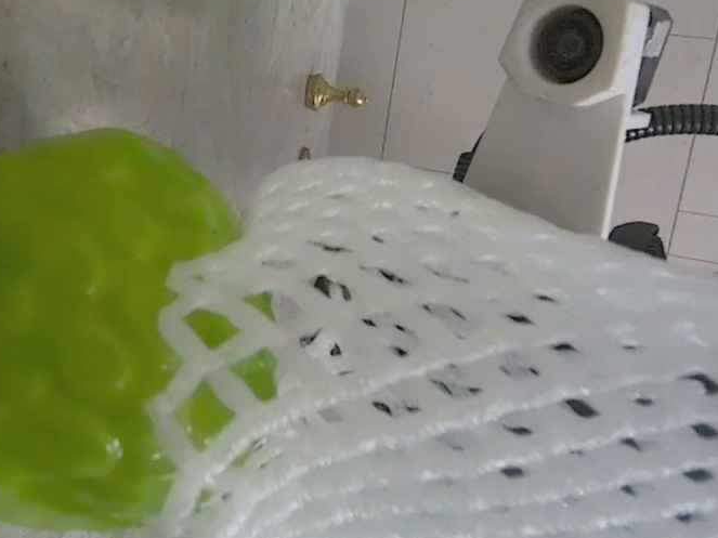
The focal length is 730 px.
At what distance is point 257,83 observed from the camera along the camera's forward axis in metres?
0.362

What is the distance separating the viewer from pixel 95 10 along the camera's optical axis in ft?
0.576

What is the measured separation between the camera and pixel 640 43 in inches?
10.38

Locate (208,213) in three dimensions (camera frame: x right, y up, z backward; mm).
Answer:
(-28, 9, -130)

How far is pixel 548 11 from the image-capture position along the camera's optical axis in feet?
0.870

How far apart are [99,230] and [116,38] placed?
0.325 feet

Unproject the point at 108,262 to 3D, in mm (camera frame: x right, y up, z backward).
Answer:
(-41, 1, -113)

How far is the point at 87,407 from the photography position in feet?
0.359

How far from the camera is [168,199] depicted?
12.4cm

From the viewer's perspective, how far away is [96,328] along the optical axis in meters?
0.110

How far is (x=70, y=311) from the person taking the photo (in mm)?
109

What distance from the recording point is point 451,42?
0.667 meters

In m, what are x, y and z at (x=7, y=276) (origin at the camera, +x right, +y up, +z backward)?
(-0.056, -0.002, -0.107)
